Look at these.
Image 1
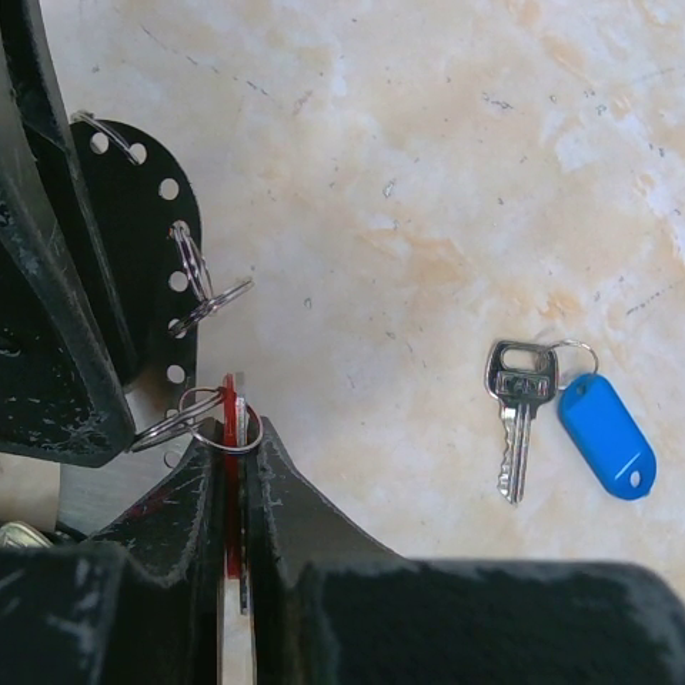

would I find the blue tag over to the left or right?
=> Right.
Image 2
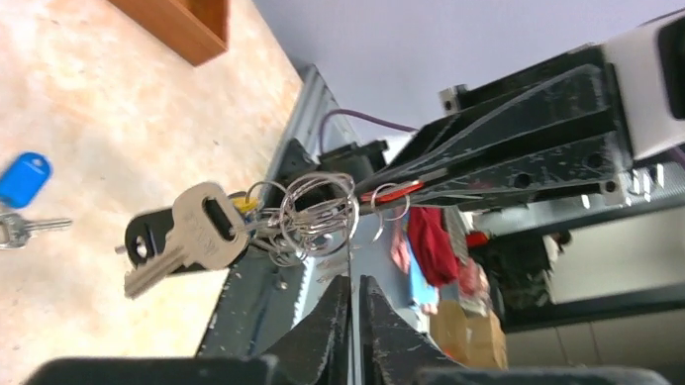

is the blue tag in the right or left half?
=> Left.
